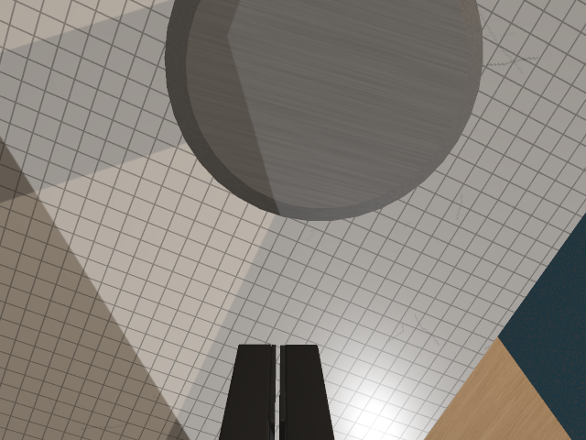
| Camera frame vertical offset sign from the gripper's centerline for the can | up |
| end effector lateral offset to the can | right by 8 mm |
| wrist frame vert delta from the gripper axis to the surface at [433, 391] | down by 118 mm |
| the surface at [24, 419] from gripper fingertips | 226 mm |
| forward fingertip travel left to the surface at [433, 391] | 134 mm |
